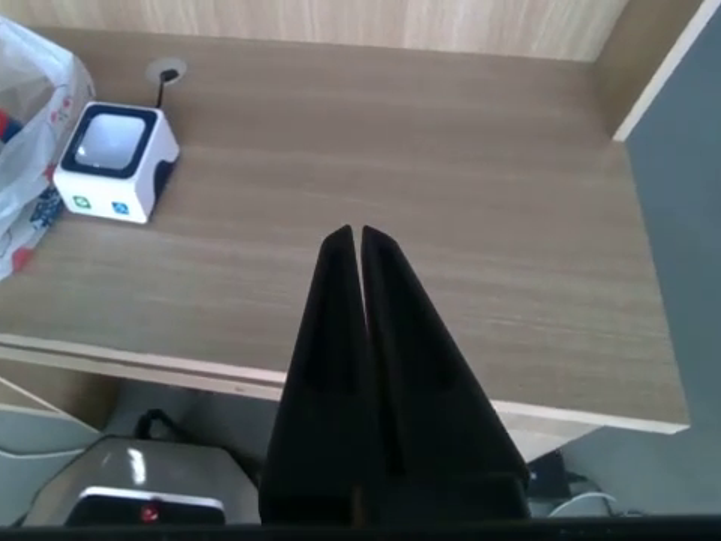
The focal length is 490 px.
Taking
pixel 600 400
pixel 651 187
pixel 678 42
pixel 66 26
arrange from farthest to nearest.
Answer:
pixel 651 187 > pixel 66 26 > pixel 678 42 > pixel 600 400

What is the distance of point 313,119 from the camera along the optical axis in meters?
0.588

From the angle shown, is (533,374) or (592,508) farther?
(592,508)

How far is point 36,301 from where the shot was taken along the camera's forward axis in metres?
0.448

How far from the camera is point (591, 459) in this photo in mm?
1151

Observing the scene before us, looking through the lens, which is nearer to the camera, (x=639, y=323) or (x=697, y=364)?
(x=639, y=323)

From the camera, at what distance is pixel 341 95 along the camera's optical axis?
611 mm

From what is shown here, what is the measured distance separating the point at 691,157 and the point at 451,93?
4.503 ft

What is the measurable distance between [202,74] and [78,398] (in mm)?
761

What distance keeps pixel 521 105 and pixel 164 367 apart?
515 millimetres

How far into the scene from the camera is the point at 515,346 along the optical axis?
1.524 ft

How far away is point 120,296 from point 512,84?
53.3 cm

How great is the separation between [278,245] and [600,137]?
0.400 metres

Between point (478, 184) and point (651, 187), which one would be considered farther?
point (651, 187)

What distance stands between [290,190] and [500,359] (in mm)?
276

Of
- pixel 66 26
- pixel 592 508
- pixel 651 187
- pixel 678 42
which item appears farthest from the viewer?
pixel 651 187

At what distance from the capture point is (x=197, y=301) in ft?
1.508

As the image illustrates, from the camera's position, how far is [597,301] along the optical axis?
496 millimetres

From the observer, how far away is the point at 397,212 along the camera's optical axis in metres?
0.527

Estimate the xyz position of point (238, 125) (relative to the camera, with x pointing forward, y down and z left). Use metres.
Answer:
(0.576, -0.175, 0.148)

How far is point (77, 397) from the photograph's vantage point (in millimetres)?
985

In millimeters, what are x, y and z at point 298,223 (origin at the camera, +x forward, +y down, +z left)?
(512, -50, 66)

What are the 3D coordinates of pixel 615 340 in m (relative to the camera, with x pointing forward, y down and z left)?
(0.478, 0.065, -0.236)
